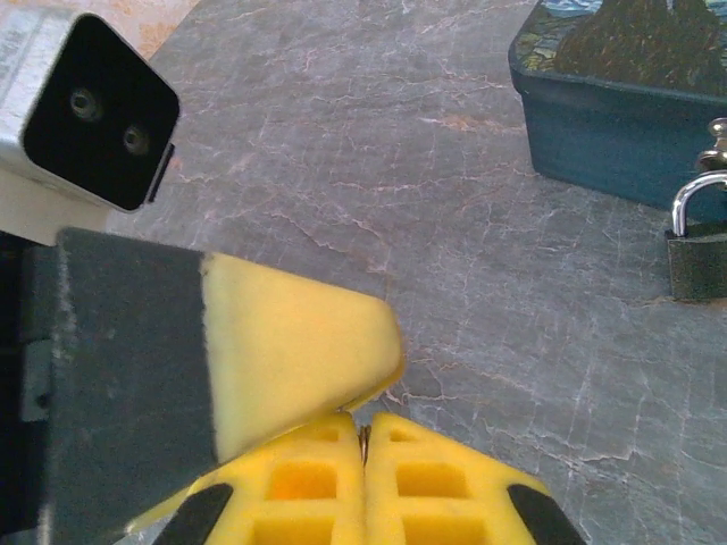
Check: the blue painted tin at (613, 108) nearer than 10 centimeters to camera? Return a boolean. False
If I drew a straight line from the small black padlock at (695, 263) to the blue painted tin at (613, 108), how long would it be in cm? Round it. 7 centimeters.
does the small black padlock at (695, 263) sit further than 8.1 centimeters away from the lens
Return a boolean. True
what is distance of the thin key at (364, 433) to the camera
I need it in cm. Round it. 8 centimeters.
